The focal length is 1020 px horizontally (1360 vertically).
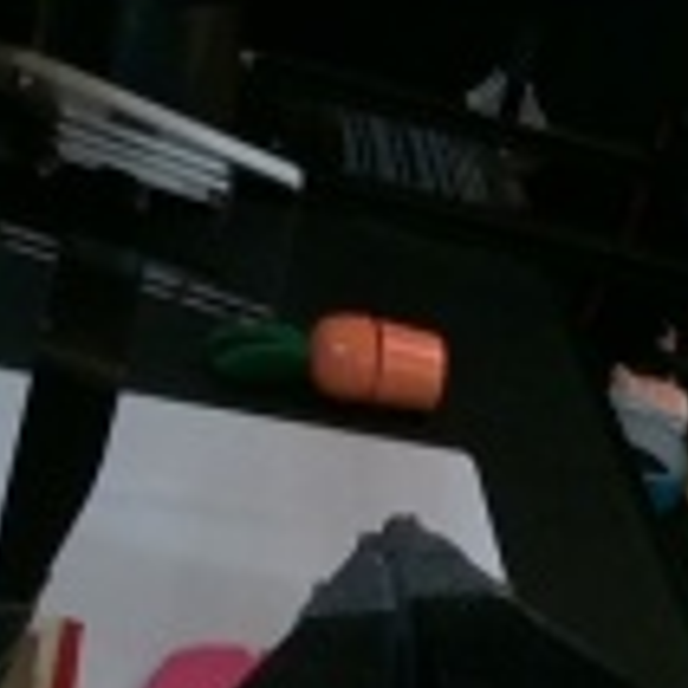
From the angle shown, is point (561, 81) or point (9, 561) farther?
point (561, 81)

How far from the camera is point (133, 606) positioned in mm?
395

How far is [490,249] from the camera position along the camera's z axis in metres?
0.679

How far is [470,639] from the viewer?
0.104 m

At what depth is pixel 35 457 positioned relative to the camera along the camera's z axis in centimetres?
22.2

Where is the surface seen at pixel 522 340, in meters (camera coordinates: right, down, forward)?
(0.108, -0.001, 0.614)

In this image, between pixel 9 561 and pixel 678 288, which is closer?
pixel 9 561

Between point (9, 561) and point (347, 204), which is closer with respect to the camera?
point (9, 561)

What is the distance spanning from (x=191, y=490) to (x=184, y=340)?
8.8cm

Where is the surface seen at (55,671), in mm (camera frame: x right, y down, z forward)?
(-73, 62, 252)

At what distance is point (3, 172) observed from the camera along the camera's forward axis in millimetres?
195

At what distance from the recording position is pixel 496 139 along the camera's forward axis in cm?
75.0

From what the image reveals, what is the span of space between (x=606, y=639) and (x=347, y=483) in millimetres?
130

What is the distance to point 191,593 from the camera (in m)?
0.409

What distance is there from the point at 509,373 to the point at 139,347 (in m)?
0.212

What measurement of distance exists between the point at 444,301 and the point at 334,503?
7.20 inches

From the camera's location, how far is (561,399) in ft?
1.902

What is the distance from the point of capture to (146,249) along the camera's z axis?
0.701 feet

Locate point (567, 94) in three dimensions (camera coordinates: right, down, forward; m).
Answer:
(0.167, -0.139, 0.762)

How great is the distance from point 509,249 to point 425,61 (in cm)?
14.2

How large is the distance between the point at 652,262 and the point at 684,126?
9.6 centimetres
